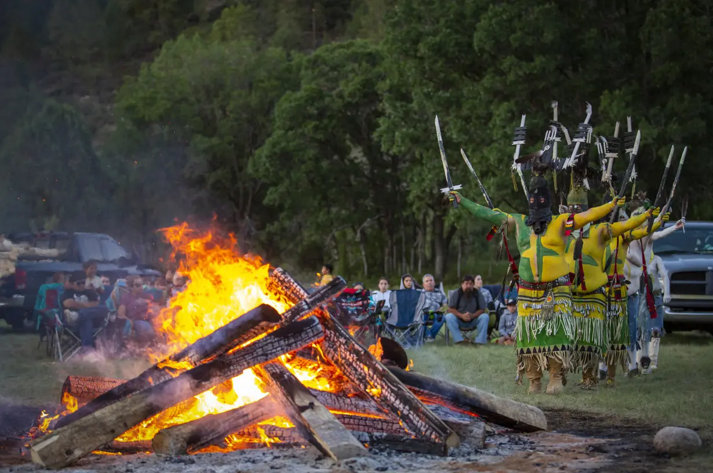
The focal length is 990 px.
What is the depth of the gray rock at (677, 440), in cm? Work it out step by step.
Edges: (653, 441), (701, 441)
Physical size ≈ 32.9 cm
Apparent size = 701 - 653 = 48 px
Depth = focal length · physical size / apparent size = 990 · 32.9 / 48 = 678.6 cm
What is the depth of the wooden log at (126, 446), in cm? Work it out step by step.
Edges: (100, 447), (152, 448)
Physical size ≈ 37.3 cm
Apparent size = √((152 - 100)² + (448 - 447)²) = 52 px
Depth = focal length · physical size / apparent size = 990 · 37.3 / 52 = 710.1 cm
